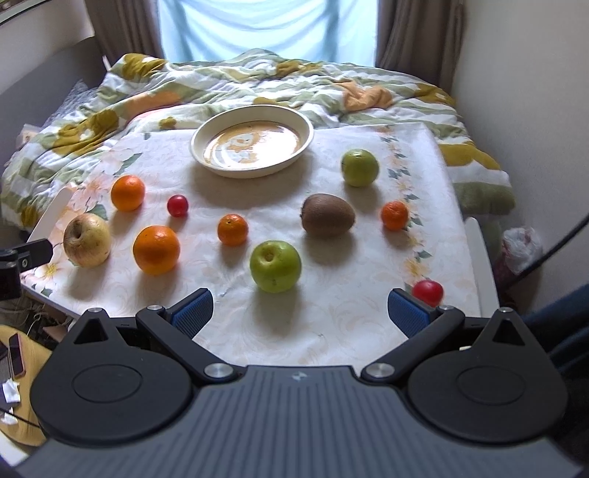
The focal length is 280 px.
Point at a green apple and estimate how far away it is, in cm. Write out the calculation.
Position in the image: (275, 263)
Opposite edges: (275, 240), (275, 292)
Apparent size = 292 − 240 = 52 px
True size ≈ 5.0 cm
Depth = focal length × true size / apparent size = 280 × 5.0 / 52 = 26.9 cm
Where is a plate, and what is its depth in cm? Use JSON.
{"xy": [256, 140], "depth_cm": 45.1}
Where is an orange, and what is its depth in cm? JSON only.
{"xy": [156, 246], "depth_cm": 26.9}
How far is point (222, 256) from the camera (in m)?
0.313
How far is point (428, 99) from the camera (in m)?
0.963
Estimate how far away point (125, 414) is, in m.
0.036
